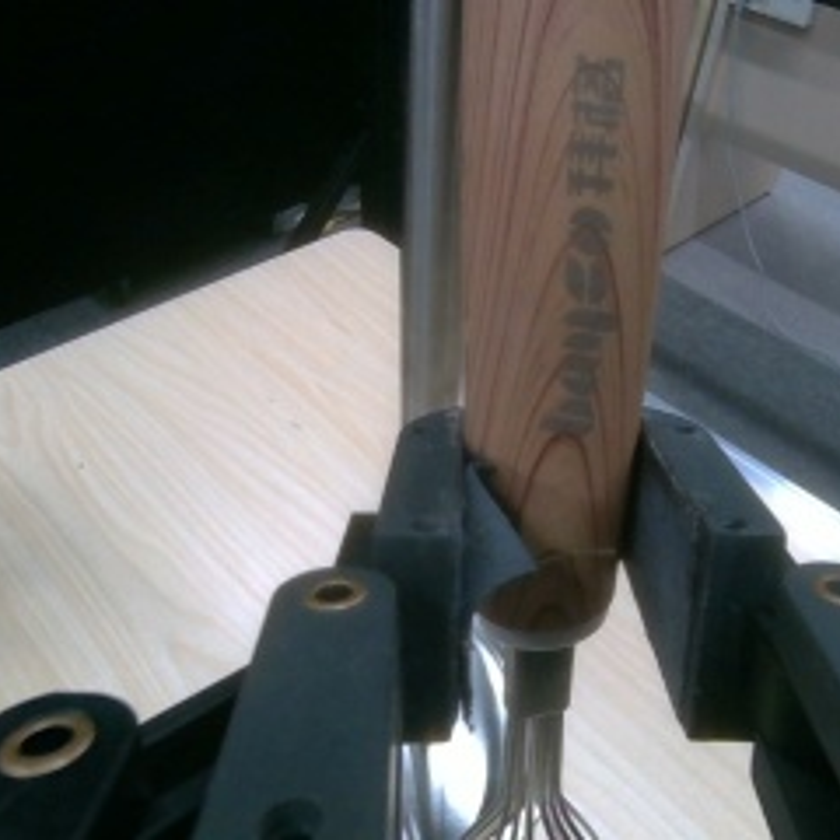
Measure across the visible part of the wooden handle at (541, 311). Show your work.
Actual size ≈ 2.2 cm
Edge pixels: (466, 308), (652, 317)
Size in pixels = √((652 - 466)² + (317 - 308)²) = 186 px
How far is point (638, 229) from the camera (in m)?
0.085
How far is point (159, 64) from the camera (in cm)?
119.6
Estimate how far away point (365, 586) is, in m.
0.072
